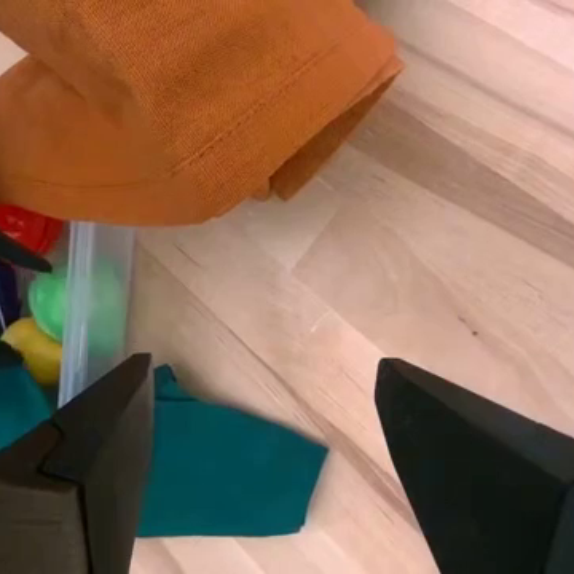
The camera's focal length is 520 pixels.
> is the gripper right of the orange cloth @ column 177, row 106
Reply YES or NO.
YES
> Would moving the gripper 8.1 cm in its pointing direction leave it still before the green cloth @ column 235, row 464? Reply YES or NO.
YES
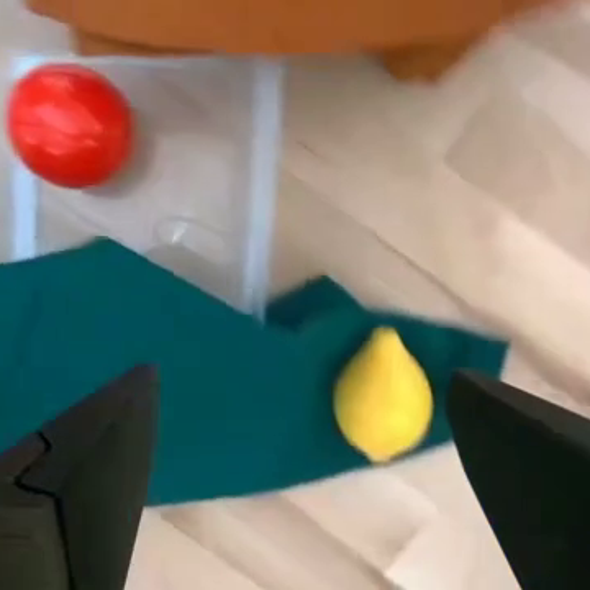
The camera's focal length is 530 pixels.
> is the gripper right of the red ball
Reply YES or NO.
YES
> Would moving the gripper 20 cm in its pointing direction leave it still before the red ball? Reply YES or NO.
NO
